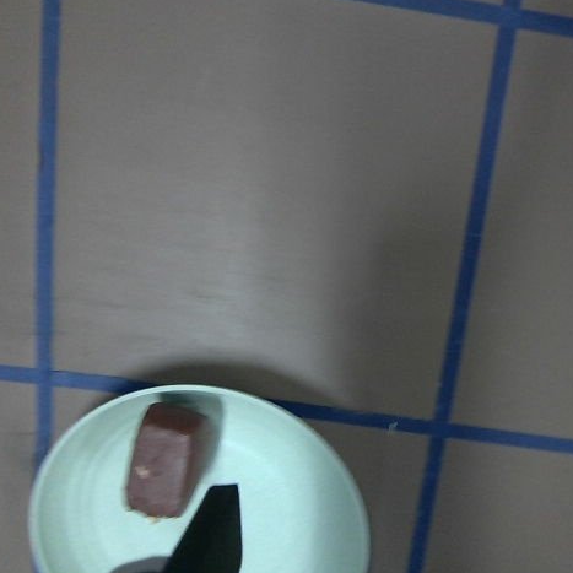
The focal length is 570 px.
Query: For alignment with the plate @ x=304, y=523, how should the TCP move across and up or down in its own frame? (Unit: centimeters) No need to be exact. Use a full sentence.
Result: The sideways and vertical offset from the gripper's axis to the plate @ x=304, y=523 is 5 centimeters to the left and 11 centimeters down.
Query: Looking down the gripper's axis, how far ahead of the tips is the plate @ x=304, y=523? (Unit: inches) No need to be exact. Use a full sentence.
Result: The fingertips would come level with the plate @ x=304, y=523 after a forward move of 7 inches.
